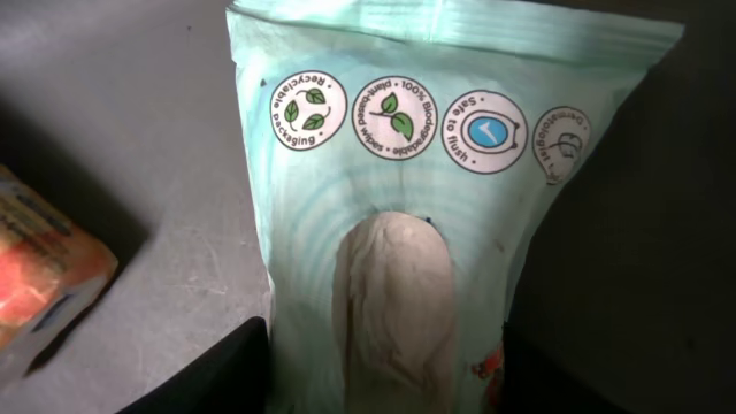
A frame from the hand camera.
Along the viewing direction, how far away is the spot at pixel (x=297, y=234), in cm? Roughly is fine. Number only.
8
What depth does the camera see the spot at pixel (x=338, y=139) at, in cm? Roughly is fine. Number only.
8
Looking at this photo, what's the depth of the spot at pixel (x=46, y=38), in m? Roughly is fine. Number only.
0.09
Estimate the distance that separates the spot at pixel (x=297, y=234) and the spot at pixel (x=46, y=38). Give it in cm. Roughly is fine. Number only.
8
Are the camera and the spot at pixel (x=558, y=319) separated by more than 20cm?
No
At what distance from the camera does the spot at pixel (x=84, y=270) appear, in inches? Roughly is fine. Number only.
3
